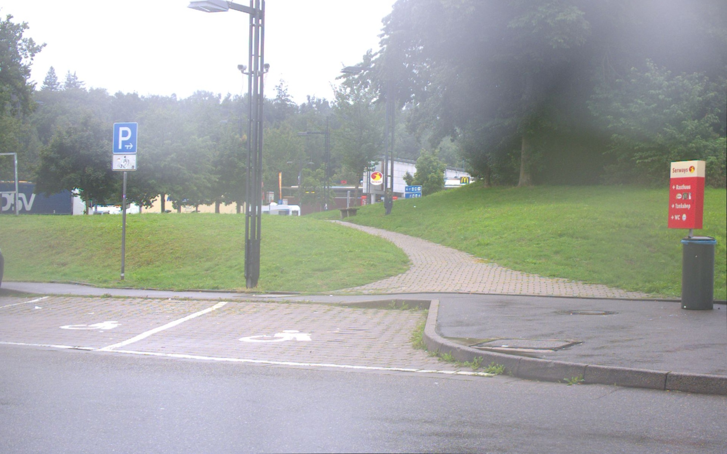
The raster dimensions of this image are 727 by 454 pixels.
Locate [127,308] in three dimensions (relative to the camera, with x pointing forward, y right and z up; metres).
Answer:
(20.46, -3.68, -1.35)

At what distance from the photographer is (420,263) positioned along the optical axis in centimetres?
2594

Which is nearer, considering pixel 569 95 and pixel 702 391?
pixel 702 391

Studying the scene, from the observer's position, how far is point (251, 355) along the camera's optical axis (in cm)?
1411

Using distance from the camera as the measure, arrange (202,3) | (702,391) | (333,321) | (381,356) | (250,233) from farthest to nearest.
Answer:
(250,233) > (202,3) > (333,321) > (381,356) > (702,391)

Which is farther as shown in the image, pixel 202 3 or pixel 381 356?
pixel 202 3

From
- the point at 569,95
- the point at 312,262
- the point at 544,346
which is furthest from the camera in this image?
the point at 569,95

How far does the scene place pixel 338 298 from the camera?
2034 cm

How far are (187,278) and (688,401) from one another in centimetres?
1620

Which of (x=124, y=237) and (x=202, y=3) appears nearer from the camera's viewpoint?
(x=202, y=3)

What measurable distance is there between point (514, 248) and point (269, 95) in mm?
7570

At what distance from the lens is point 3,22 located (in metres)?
56.1

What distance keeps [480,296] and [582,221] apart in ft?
37.3

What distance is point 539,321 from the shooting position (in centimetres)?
1594

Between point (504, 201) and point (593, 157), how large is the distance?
797 centimetres

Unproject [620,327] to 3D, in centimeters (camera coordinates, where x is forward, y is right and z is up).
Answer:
(1499, 299, -120)

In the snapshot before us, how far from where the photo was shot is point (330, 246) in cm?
2703

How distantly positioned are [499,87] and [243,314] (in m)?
36.7

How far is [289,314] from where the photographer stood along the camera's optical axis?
61.9 ft

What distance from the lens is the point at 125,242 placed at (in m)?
29.5

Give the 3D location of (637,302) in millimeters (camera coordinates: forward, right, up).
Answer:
(18748, 3992, -1151)

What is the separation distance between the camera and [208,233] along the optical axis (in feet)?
95.4

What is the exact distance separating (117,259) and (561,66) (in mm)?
20728
